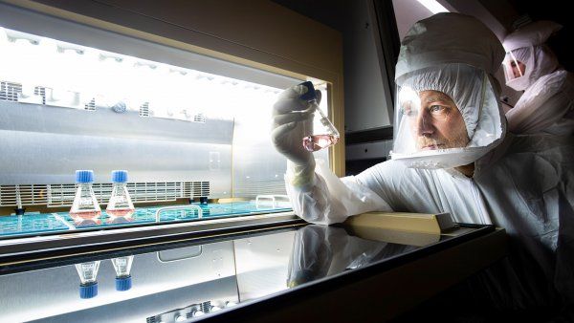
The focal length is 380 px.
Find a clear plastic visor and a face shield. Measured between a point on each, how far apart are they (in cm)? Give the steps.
Clear plastic visor: pixel (428, 122), depth ≈ 100.9 cm
Face shield: pixel (446, 117), depth ≈ 100.2 cm
Offset across the image ≈ 4.8 cm
Depth offset = 100.9 - 100.2 = 0.7 cm
Total distance = √(offset across the image² + depth offset²) = √(4.8² + 0.7²) = 4.9 cm
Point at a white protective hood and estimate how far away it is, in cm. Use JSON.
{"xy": [454, 77], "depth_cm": 96.3}
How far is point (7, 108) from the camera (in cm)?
87.7
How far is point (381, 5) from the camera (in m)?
1.24
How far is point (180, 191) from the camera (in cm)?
114.9
